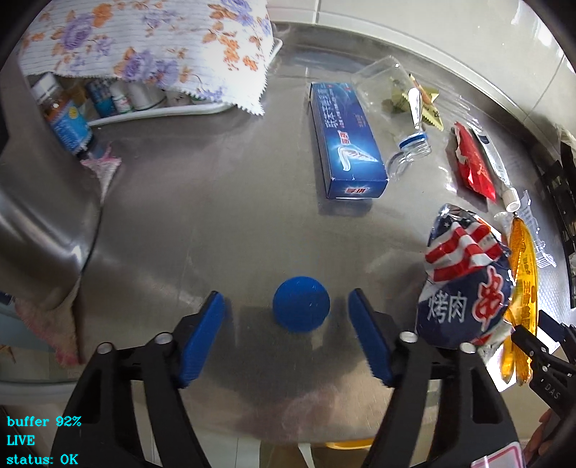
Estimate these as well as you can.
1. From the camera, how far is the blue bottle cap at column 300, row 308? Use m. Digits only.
0.115
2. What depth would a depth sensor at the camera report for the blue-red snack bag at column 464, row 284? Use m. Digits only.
0.087
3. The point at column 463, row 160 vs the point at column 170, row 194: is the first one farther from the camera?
Yep.
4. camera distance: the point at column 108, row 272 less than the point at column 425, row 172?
Yep.
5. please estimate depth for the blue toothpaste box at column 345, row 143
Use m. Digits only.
0.145
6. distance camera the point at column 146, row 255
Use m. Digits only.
0.133
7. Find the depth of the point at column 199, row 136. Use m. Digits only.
0.178
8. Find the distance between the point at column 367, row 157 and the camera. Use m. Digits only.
0.140
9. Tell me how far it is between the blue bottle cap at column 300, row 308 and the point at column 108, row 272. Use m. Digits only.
0.142
